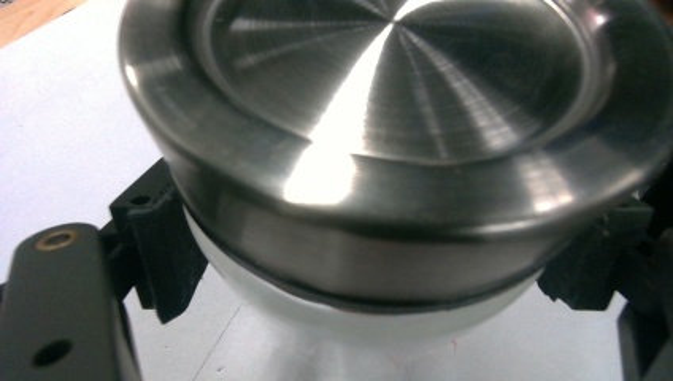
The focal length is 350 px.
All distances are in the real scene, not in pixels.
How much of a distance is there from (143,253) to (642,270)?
0.335 feet

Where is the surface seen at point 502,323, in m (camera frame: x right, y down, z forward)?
(0.089, 0.071, 0.184)

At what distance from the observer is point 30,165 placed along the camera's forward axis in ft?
0.743

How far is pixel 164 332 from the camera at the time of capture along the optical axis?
0.567ft

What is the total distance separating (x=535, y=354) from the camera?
17.6 centimetres

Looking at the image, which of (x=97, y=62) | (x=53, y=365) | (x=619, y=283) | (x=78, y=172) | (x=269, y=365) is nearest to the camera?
(x=53, y=365)

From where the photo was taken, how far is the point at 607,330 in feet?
0.605

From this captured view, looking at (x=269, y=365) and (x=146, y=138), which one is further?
(x=146, y=138)

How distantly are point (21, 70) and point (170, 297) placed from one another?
1.049ft

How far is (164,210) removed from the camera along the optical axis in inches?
2.93

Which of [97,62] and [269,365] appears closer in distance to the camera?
[269,365]

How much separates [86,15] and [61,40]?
44mm

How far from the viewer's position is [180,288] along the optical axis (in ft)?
0.263

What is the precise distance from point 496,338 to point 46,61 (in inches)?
15.42

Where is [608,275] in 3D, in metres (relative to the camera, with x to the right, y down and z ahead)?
(0.060, 0.019, 0.075)

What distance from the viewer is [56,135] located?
0.242m

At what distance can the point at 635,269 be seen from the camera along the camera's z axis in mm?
69
